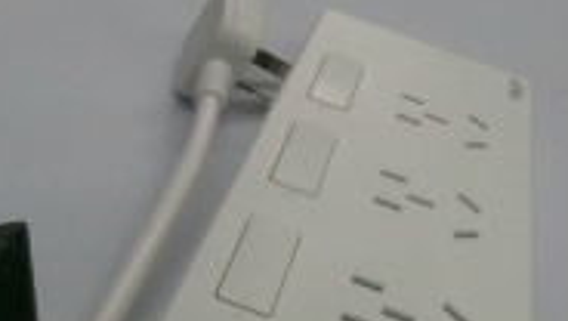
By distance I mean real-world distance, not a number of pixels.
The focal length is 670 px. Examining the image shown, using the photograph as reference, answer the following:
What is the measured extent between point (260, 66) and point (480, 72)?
84mm

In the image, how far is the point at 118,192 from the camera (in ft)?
0.66

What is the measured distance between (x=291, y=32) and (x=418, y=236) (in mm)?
143

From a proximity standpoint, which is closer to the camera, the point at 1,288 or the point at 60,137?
the point at 1,288

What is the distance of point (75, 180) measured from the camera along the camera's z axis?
0.20 m

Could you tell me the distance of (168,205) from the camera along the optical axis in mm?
182

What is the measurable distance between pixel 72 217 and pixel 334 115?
0.286 feet

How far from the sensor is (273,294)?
0.16m

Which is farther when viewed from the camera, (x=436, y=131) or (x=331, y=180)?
(x=436, y=131)

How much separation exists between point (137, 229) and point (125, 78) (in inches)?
2.93

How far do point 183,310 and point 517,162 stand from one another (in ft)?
0.42

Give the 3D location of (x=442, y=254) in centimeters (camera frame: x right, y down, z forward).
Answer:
(4.2, 2.6, 18.2)

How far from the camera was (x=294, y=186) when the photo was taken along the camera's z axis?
0.19m

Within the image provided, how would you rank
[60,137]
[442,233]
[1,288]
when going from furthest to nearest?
[60,137]
[442,233]
[1,288]

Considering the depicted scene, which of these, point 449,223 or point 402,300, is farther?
point 449,223

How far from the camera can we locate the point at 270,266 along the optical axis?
163 mm

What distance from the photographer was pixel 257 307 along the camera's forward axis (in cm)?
15.3

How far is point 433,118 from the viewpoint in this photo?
230mm

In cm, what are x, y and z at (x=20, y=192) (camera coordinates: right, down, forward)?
(-7.8, 1.0, 19.2)

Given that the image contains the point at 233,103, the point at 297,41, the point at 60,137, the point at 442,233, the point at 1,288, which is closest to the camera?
the point at 1,288

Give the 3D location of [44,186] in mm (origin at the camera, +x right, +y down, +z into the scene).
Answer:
(-72, 8, 197)

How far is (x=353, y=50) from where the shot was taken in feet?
0.82
